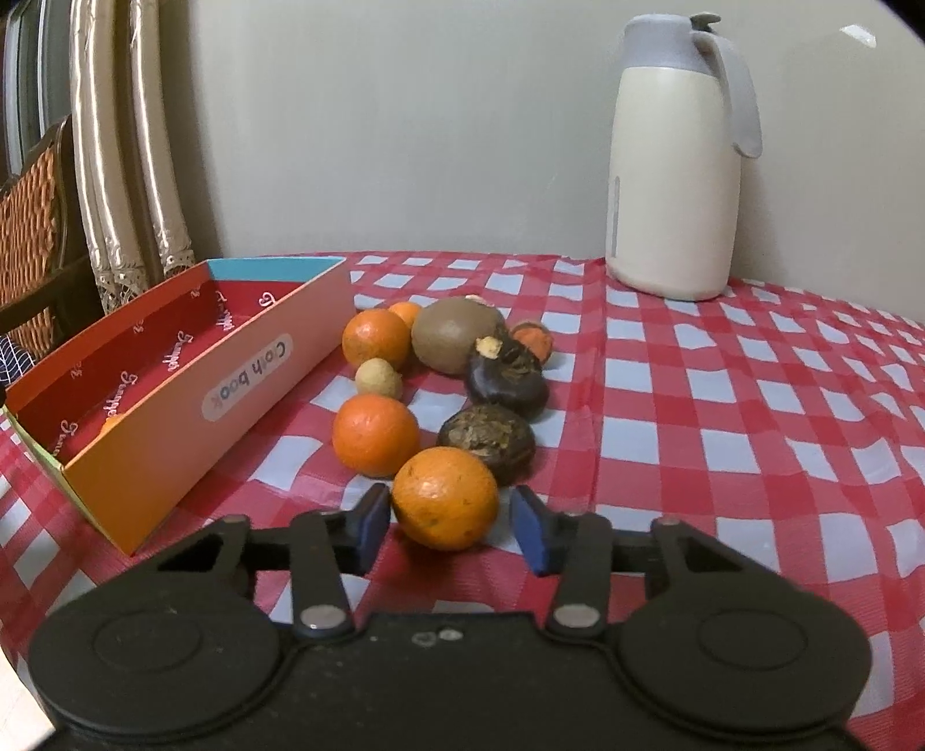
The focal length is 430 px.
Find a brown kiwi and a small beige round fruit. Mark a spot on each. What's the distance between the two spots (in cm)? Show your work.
Brown kiwi: pixel (457, 335), depth ≈ 24.1 cm
Small beige round fruit: pixel (379, 378), depth ≈ 22.7 cm
Offset across the image ≈ 4.9 cm
Depth offset = 24.1 − 22.7 = 1.4 cm
Straight-line distance = √(offset across the image² + depth offset²) = √(4.9² + 1.4²) = 5.1 cm
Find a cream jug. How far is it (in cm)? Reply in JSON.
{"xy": [674, 190], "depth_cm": 29.3}
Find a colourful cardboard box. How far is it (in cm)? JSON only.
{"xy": [191, 416], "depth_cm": 18.4}
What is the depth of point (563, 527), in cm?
9.6
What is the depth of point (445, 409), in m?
0.235
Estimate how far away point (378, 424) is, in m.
0.178
